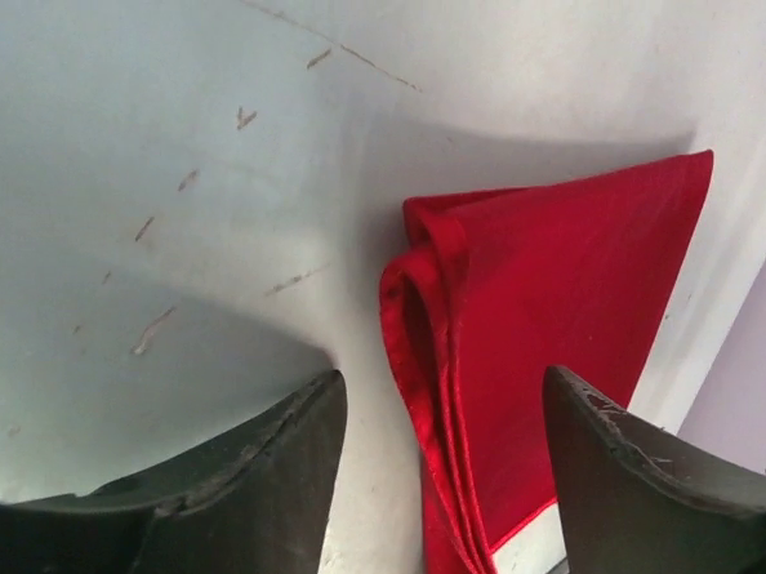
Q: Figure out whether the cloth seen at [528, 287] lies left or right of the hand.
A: Right
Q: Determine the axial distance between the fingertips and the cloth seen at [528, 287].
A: About 5 cm
